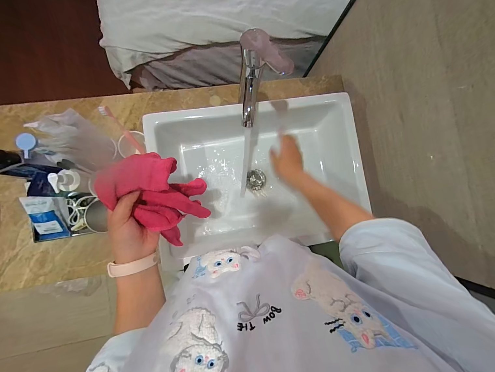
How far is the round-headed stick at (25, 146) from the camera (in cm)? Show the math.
Opposite edges: (26, 133), (26, 159)
Real size ≈ 4.9 cm
Size in pixels = 159 − 133 = 26 px
Focal length ≈ 210 px
Depth = focal length × real size ÷ size in pixels = 210 × 4.9 ÷ 26 = 39.6 cm
